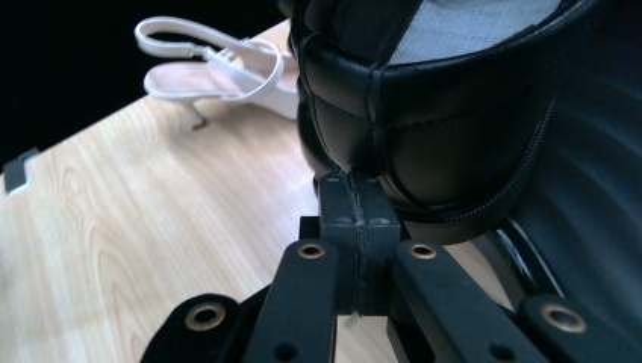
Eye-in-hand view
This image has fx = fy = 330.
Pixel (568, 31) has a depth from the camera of 3.4 in.
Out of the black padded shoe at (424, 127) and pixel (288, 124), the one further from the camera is pixel (288, 124).
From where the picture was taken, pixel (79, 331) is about 10.1 in away.
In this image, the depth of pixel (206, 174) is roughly 12.8 in.
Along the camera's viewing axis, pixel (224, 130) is 14.0 in out.
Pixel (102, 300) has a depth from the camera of 10.5 in.
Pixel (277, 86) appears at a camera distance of 12.1 in.
